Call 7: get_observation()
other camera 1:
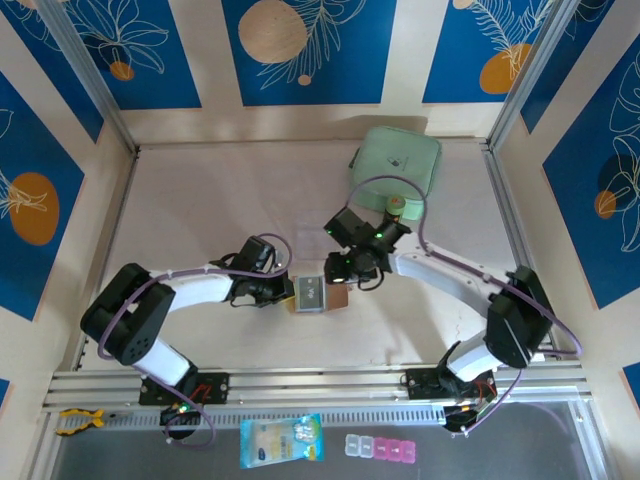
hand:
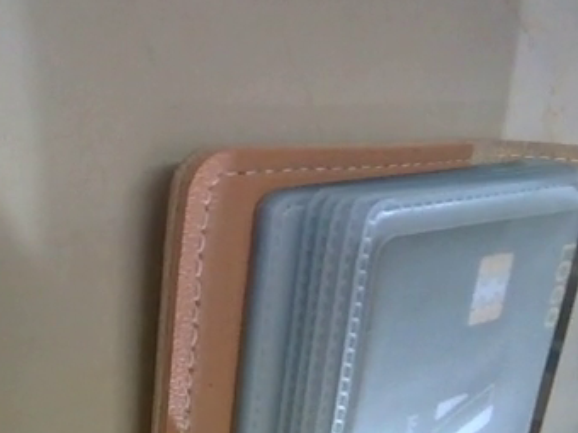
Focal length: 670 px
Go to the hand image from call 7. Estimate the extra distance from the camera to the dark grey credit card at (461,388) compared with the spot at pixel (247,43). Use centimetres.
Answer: 2.5 centimeters behind.
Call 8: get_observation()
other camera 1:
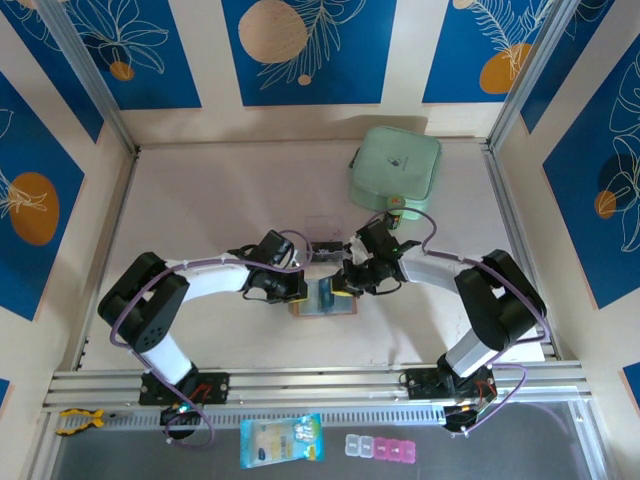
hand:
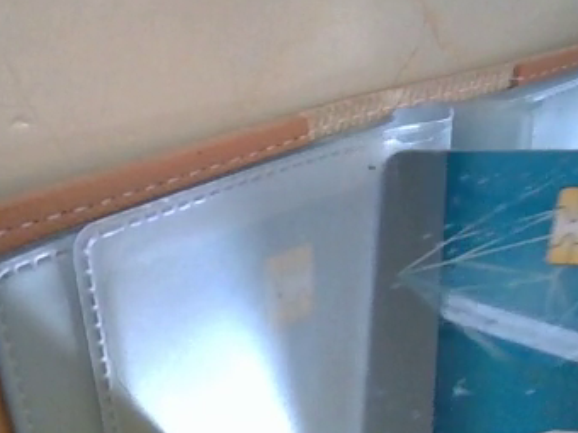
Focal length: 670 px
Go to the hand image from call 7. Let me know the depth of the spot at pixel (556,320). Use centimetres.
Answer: Depth: 12.3 centimeters.
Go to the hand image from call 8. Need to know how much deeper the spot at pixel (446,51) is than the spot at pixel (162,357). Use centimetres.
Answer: Looks like 3.2 centimeters.
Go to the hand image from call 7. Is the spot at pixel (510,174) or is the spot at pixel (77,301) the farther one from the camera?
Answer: My answer is the spot at pixel (510,174).
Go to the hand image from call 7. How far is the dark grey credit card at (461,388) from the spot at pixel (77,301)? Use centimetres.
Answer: About 6.4 centimeters apart.
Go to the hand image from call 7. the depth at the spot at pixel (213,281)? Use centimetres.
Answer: Roughly 7.9 centimeters.
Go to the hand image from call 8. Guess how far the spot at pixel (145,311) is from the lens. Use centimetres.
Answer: Looks like 7.6 centimeters.
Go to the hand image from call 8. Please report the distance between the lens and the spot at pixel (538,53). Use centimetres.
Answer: Around 12.6 centimeters.
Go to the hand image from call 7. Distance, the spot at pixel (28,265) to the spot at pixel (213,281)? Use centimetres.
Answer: Somewhere around 2.2 centimeters.
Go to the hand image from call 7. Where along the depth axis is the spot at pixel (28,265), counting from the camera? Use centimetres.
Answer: Depth: 6.9 centimeters.
